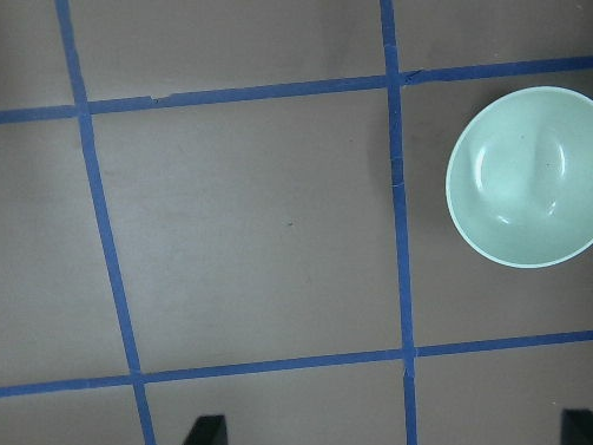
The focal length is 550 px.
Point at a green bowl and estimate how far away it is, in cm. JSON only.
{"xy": [534, 185], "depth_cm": 45.5}
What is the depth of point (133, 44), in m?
0.42
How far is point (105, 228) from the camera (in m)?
0.46
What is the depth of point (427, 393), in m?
0.51
